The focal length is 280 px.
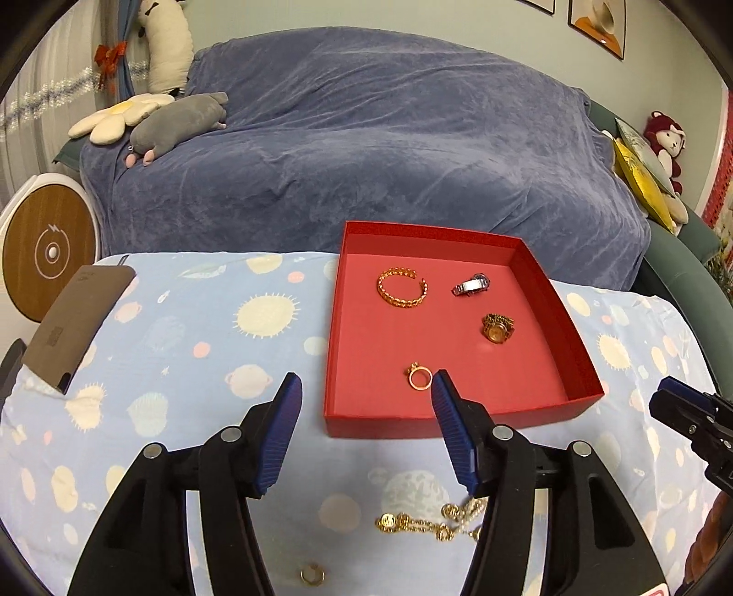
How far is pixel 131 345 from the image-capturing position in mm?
230

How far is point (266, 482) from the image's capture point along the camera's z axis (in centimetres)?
6.5

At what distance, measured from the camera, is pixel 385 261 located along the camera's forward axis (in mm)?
355

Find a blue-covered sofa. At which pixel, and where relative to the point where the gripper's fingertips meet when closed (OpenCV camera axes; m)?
(367, 138), offset (-0.003, -0.551, 0.624)

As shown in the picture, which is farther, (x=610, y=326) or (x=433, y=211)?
(x=433, y=211)

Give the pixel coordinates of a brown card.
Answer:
(73, 321)

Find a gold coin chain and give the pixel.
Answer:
(426,523)

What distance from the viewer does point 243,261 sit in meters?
0.332

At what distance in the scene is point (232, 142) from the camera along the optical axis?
71.0 cm

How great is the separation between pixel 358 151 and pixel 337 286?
587mm

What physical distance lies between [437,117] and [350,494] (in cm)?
112.2

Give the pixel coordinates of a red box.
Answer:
(341, 284)

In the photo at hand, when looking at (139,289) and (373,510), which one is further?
(139,289)

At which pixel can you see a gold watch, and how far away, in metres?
[497,328], 0.270 metres

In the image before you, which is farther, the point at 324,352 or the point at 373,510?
the point at 324,352

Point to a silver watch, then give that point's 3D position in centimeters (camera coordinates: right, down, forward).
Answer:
(472, 284), at (11.9, -2.7, 30.9)

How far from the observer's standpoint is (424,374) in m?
0.247

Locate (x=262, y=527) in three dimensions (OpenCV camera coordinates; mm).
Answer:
(-74, 154, 145)

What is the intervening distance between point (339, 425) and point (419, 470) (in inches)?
2.90

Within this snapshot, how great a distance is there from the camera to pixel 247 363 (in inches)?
9.39

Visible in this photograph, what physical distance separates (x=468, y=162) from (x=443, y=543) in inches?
33.29

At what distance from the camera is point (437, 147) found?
29.70 inches

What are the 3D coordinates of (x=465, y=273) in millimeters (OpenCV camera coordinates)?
(125, -46, 351)
